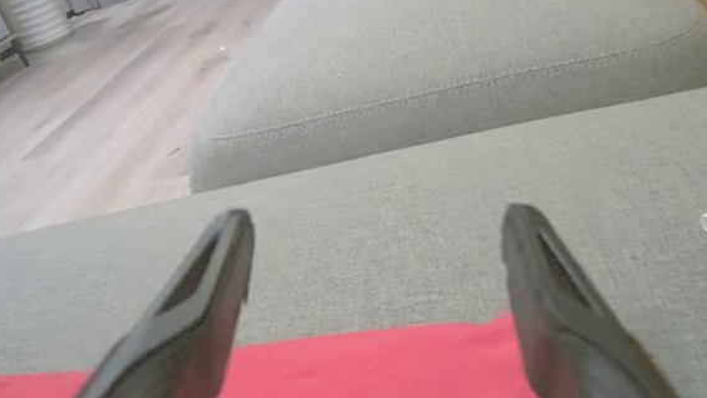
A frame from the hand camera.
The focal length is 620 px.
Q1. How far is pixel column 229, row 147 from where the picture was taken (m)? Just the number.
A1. 0.636

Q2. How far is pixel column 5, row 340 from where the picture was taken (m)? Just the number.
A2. 0.341

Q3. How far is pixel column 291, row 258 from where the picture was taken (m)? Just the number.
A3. 0.326

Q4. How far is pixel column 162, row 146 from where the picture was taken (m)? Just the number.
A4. 1.603

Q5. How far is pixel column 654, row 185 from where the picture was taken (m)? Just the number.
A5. 0.296

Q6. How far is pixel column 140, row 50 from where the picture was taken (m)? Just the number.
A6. 2.605

